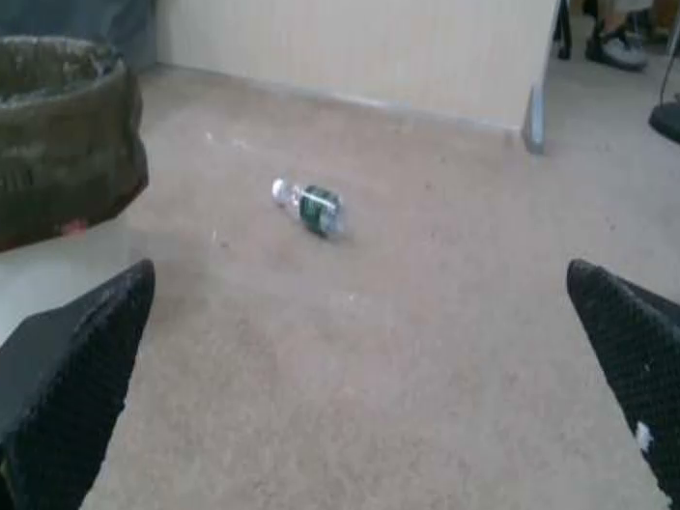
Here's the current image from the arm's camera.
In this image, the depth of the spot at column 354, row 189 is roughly 40.4 inches.
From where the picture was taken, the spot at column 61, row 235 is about 19.7 inches away.
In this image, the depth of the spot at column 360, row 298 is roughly 28.6 inches.
